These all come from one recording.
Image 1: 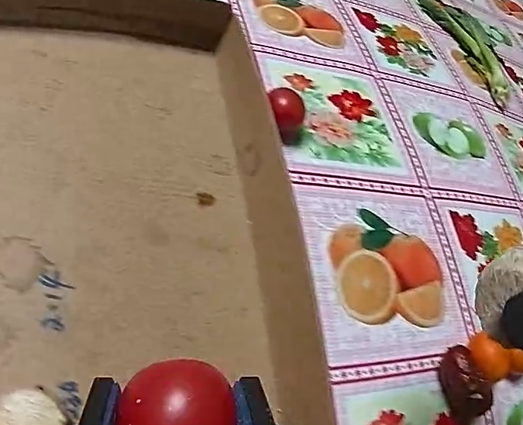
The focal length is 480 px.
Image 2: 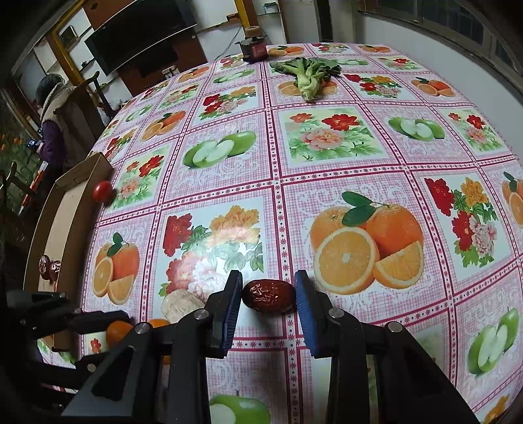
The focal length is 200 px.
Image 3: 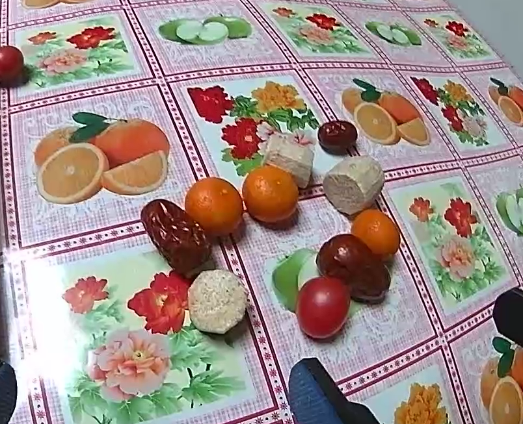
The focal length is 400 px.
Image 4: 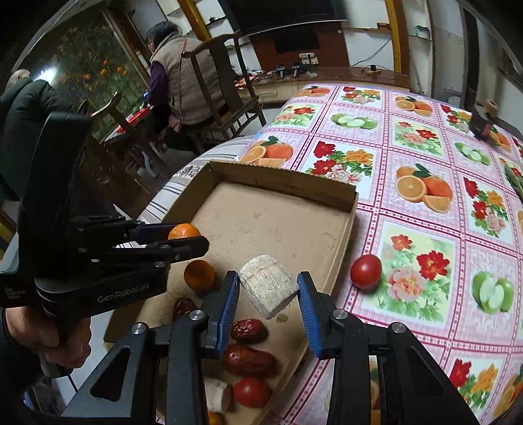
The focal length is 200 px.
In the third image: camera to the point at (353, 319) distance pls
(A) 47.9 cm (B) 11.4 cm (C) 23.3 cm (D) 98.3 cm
(C)
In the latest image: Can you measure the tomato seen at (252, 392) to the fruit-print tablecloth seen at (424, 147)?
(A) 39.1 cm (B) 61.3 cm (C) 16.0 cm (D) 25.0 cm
(A)
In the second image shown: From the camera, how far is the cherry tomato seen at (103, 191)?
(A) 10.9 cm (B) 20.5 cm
(B)
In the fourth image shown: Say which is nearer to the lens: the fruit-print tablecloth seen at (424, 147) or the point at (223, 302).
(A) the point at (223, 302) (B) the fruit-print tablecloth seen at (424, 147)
(A)
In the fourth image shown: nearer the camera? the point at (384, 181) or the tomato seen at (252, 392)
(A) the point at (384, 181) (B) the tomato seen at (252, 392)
(B)
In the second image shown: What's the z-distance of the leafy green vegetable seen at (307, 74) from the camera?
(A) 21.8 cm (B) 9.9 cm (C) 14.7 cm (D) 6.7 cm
(A)
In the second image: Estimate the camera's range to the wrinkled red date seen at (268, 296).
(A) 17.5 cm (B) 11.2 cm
(B)
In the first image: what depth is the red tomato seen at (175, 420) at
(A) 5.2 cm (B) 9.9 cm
(B)
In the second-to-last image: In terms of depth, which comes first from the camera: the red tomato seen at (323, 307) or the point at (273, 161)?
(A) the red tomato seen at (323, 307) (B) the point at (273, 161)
(A)
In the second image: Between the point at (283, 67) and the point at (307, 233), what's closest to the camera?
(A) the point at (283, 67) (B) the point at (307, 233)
(B)
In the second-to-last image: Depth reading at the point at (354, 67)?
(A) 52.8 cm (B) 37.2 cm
(B)
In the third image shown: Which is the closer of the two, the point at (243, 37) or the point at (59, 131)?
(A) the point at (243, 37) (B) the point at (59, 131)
(B)
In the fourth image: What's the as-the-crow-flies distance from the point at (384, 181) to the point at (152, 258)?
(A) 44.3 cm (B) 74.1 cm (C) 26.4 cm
(C)
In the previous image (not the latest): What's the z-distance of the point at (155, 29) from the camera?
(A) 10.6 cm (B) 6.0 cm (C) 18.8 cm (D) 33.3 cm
(D)
